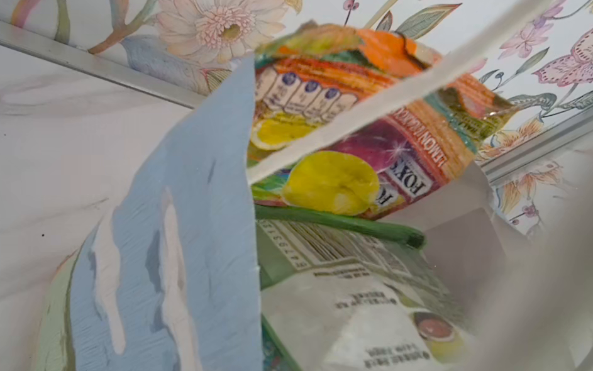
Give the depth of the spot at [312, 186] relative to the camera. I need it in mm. 175
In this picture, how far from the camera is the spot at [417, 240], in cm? 22.1
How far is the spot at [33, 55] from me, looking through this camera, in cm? 38.5
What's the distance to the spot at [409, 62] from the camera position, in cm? 15.4
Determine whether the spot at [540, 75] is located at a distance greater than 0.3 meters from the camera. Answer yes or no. yes
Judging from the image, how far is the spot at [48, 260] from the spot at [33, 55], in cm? 19.4
